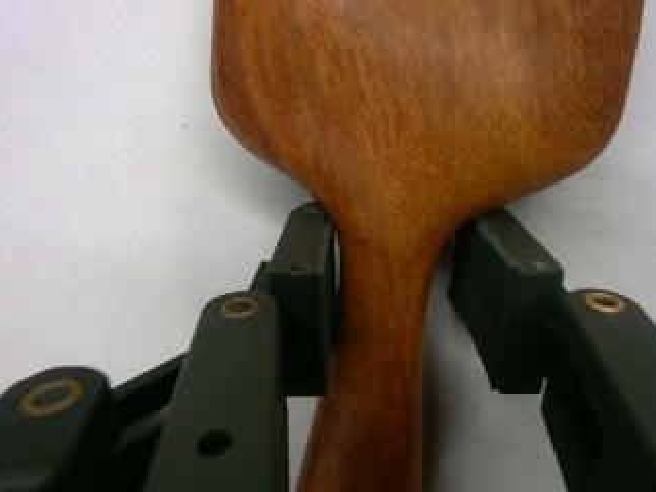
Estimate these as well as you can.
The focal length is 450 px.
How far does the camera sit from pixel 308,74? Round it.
8cm
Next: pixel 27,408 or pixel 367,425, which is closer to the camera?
Pixel 27,408
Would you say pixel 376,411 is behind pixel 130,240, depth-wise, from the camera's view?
No
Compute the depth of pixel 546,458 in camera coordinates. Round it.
10cm
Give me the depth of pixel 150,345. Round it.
12cm
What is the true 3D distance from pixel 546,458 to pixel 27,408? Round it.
10cm
